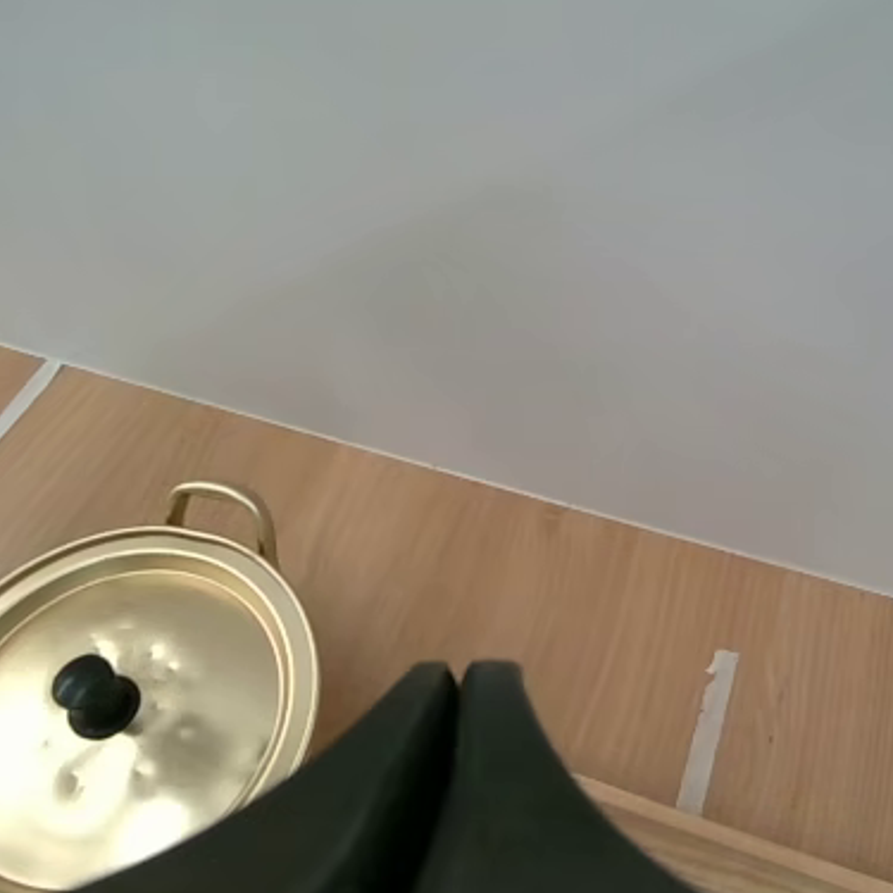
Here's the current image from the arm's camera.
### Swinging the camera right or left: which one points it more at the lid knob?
left

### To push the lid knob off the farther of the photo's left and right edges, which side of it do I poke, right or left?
left

